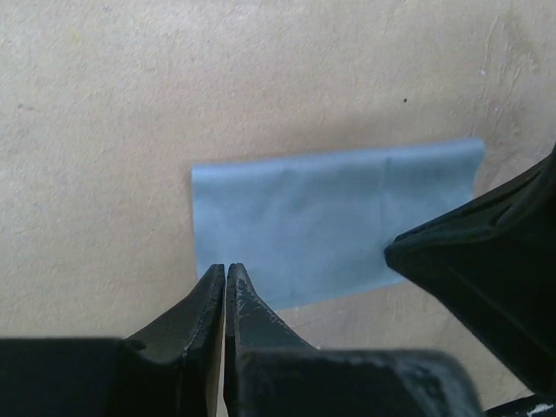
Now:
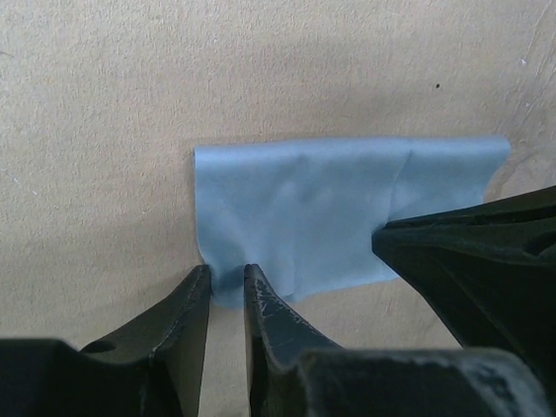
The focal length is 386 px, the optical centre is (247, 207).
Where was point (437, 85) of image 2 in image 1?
[405, 99]
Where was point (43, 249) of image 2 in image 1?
[67, 270]
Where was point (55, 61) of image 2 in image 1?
[73, 111]
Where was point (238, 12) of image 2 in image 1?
[218, 58]
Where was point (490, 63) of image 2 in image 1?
[451, 76]
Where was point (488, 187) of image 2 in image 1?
[474, 187]
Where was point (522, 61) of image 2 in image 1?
[482, 72]
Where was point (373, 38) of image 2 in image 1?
[338, 66]
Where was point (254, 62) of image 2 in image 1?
[236, 96]
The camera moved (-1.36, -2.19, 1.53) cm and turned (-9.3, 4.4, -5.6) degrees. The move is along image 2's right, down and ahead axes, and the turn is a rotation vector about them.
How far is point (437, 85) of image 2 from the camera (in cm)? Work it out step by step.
Match in image 1: (405, 99)
Lens distortion: small
Without the rotation = (405, 99) rotated by (9.3, -4.4, 5.6) degrees = (392, 48)
Parallax in x = 392 − 437 = -45 px
Pixels from centre = 392 − 247 = 145 px
Depth = (focal length × move right − pixels from centre × move ahead) / parallax = (386 × (-1.36) − 145 × 1.53) / (-45) = (-524.96 − 221.85) / (-45) = -746.81 / (-45) = 16.6 cm
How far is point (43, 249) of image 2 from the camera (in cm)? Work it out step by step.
Match in image 1: (67, 270)
Lens distortion: small
Without the rotation = (67, 270) rotated by (9.3, -4.4, 5.6) degrees = (29, 188)
Parallax in y = 188 − 249 = -61 px
Pixels from centre = 188 − 207 = -19 px
Depth = (focal length × move down − pixels from centre × move ahead) / parallax = (386 × (-2.19) − (-19) × 1.53) / (-61) = (-845.34 − (-29.07)) / (-61) = -816.27 / (-61) = 13.4 cm
